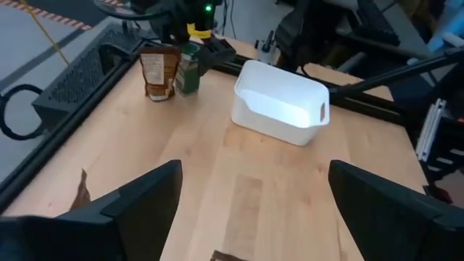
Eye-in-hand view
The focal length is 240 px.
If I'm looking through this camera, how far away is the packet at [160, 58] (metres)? Roughly 0.437 metres from the viewpoint.
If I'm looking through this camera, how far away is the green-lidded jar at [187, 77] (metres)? Roughly 0.487 metres from the viewpoint.
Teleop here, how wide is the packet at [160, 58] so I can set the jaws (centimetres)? Roughly 6.2 centimetres.
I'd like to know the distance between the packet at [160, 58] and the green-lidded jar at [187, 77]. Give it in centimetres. 6.9 centimetres
